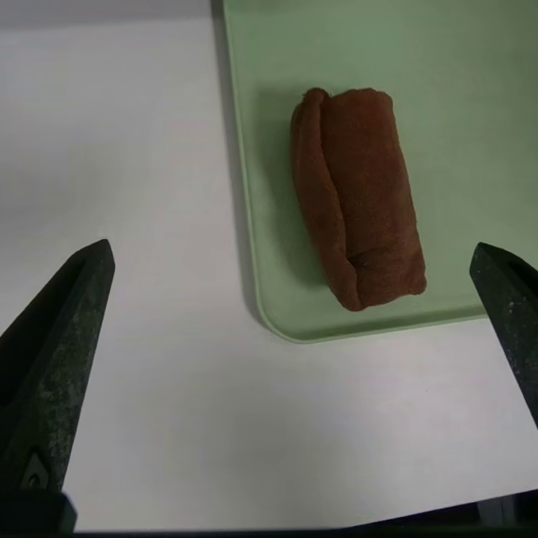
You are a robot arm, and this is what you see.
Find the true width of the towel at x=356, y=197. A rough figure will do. 7 cm.
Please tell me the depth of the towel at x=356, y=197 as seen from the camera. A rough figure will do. 28 cm.
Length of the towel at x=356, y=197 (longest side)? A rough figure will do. 13 cm.
